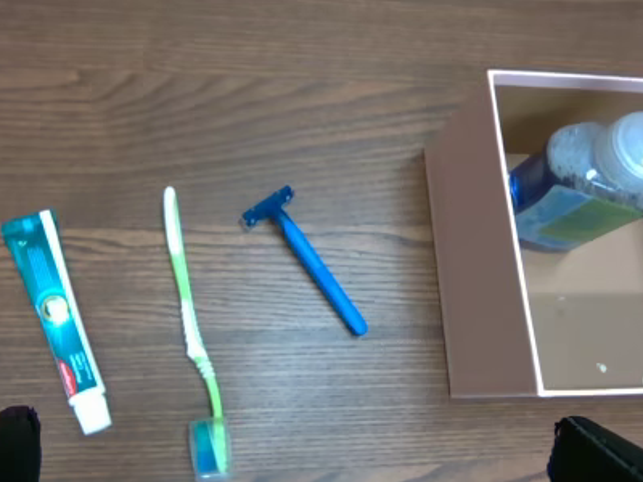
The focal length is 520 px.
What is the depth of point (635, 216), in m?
0.314
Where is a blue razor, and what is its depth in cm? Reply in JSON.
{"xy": [270, 208], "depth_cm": 35.7}
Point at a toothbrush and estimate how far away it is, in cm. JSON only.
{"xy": [174, 230], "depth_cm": 34.8}
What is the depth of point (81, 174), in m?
0.358
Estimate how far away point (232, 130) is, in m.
0.384
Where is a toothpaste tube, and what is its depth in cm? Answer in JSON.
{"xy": [31, 232], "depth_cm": 33.4}
